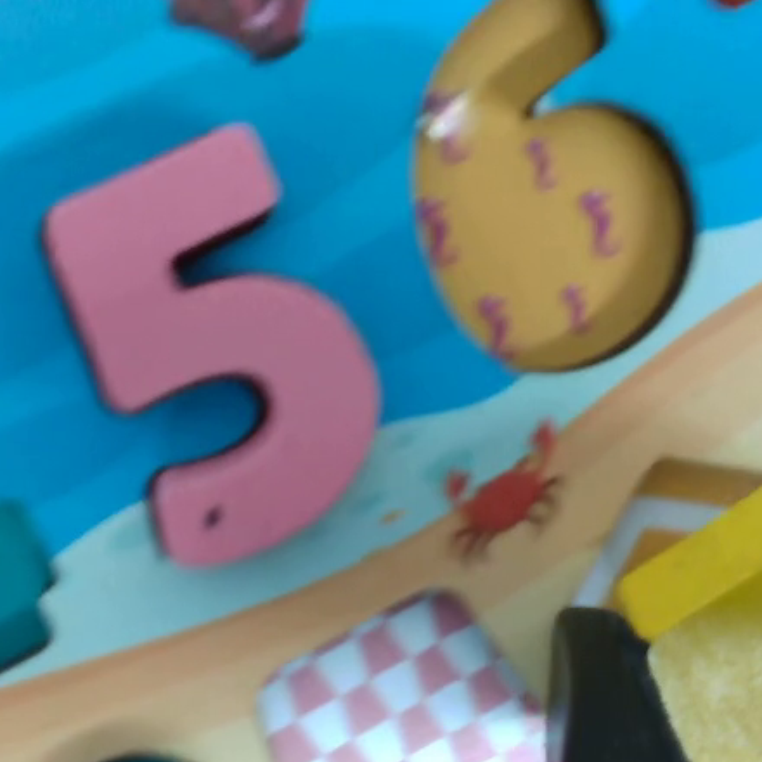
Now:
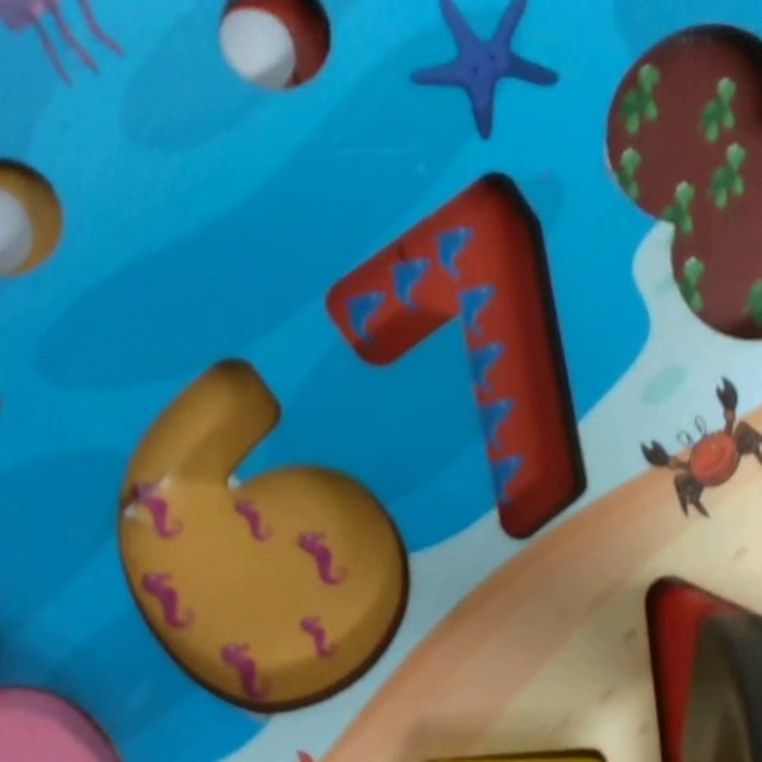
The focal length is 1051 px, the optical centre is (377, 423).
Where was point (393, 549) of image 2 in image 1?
[676, 230]
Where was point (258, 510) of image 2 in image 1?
[549, 154]
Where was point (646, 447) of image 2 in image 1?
out of view
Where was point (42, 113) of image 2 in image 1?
out of view
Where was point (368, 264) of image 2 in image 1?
out of view
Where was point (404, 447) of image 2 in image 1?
[721, 114]
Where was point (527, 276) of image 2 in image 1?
out of view
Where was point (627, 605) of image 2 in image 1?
out of view
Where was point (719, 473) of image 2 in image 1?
out of view
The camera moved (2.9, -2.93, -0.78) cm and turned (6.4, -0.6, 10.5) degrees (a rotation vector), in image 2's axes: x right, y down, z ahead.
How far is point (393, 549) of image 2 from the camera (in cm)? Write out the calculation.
Same point in image 1: (676, 230)
Lens distortion: small
Without the rotation = (676, 230) rotated by (-6.4, 0.6, -10.5) degrees = (654, 297)
Parallax in x = 654 - 393 = 261 px
Pixels from centre = 654 - 377 = 277 px
Depth = (focal length * move right - pixels from centre * move ahead) / parallax = (1051 * 2.9 - 277 * (-0.78)) / 261 = (3047.9 - (-216.06)) / 261 = 3263.96 / 261 = 12.5 cm
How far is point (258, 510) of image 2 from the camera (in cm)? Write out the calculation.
Same point in image 1: (549, 154)
Lens distortion: small
Without the rotation = (549, 154) rotated by (-6.4, 0.6, -10.5) degrees = (516, 248)
Parallax in y = 248 - 510 = -262 px
Pixels from centre = 248 - 423 = -175 px
Depth = (focal length * move down - pixels from centre * move ahead) / parallax = (1051 * (-2.93) - (-175) * (-0.78)) / (-262) = (-3079.43 - 136.5) / (-262) = -3215.93 / (-262) = 12.3 cm
